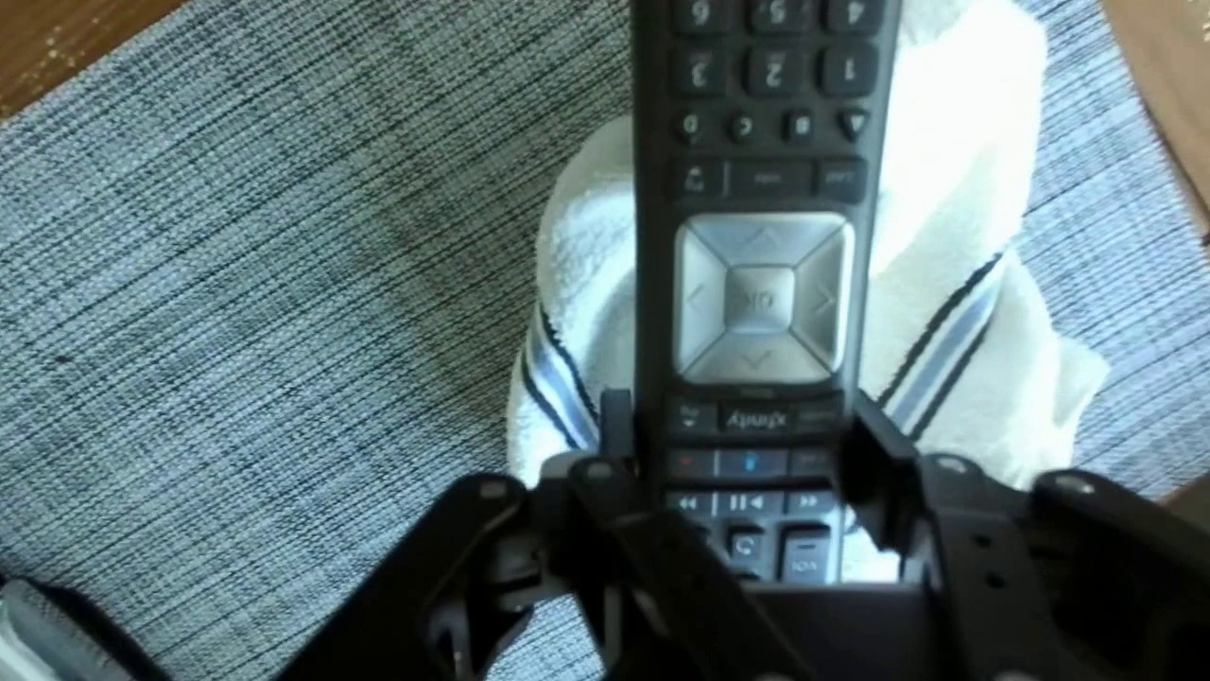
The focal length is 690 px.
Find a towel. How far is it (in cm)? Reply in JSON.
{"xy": [985, 384], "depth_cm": 21.3}
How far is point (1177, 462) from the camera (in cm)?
27.0
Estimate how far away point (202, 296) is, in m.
0.248
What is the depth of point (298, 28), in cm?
23.4
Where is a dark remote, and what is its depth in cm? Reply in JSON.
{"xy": [762, 72], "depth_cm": 12.2}
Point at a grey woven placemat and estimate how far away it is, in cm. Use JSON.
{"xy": [275, 185], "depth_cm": 24.3}
